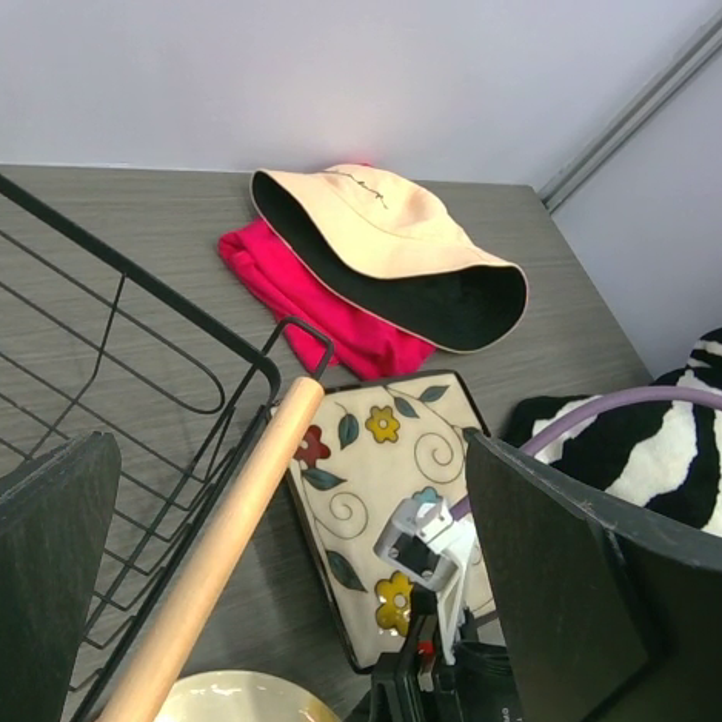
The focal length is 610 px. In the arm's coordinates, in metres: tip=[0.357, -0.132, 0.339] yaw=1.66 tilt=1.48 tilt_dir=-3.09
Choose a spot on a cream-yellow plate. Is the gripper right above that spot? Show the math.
Cream-yellow plate: at (227, 704)
Where the gripper would land: (180, 578)
Gap right in the image ≈ 0.076 m
Gap up in the image ≈ -0.025 m
Image right, in the arm's axes = (cos(yaw), sin(yaw)) = (cos(1.66), sin(1.66)) = (-0.089, 0.996)
Image up, in the arm's axes = (-sin(yaw), cos(yaw)) = (-0.996, -0.089)
Move = gap right × image right + gap up × image up = 0.076 × (-0.089, 0.996) + (-0.025) × (-0.996, -0.089) = (0.018, 0.078) m
New position = tip + move = (0.357, -0.132) + (0.018, 0.078) = (0.375, -0.054) m
Length of the move = √(0.018² + 0.078²) = 0.080 m
Lined up (within 0.02 m)? 0.080 ≥ 0.02, so no
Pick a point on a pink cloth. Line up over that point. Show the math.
Pink cloth: at (373, 347)
Where the gripper would land: (180, 578)
Gap right in the image ≈ 0.191 m
Gap up in the image ≈ 0.279 m
Image right, in the arm's axes = (cos(yaw), sin(yaw)) = (cos(1.66), sin(1.66)) = (-0.089, 0.996)
Image up, in the arm's axes = (-sin(yaw), cos(yaw)) = (-0.996, -0.089)
Move = gap right × image right + gap up × image up = 0.191 × (-0.089, 0.996) + 0.279 × (-0.996, -0.089) = (-0.295, 0.165) m
New position = tip + move = (0.357, -0.132) + (-0.295, 0.165) = (0.062, 0.033) m
Length of the move = √((-0.295)² + 0.165²) = 0.338 m
Lined up already (within 0.02 m)? 0.338 ≥ 0.02, so no
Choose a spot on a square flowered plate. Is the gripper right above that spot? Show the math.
Square flowered plate: at (384, 442)
Where the gripper would land: (180, 578)
Gap right in the image ≈ 0.189 m
Gap up in the image ≈ 0.173 m
Image right, in the arm's axes = (cos(yaw), sin(yaw)) = (cos(1.66), sin(1.66)) = (-0.089, 0.996)
Image up, in the arm's axes = (-sin(yaw), cos(yaw)) = (-0.996, -0.089)
Move = gap right × image right + gap up × image up = 0.189 × (-0.089, 0.996) + 0.173 × (-0.996, -0.089) = (-0.189, 0.173) m
New position = tip + move = (0.357, -0.132) + (-0.189, 0.173) = (0.168, 0.041) m
Length of the move = √((-0.189)² + 0.173²) = 0.256 m
Lined up (within 0.02 m)? 0.256 ≥ 0.02, so no
